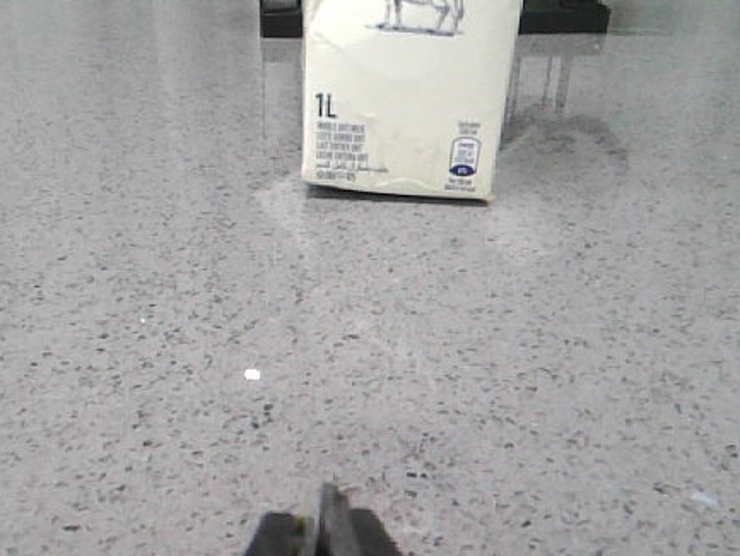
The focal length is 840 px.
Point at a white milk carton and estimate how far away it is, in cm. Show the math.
Pixel: (405, 103)
Opposite edges: (304, 90), (507, 101)
Apparent span = sqrt((507 - 304)^2 + (101 - 90)^2) = 203 px
Real span: about 7.2 cm
Depth = focal length * real span / apparent span = 840 * 7.2 / 203 = 29.8 cm
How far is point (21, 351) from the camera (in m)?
0.236
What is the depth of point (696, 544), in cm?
17.5
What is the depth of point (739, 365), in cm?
23.1
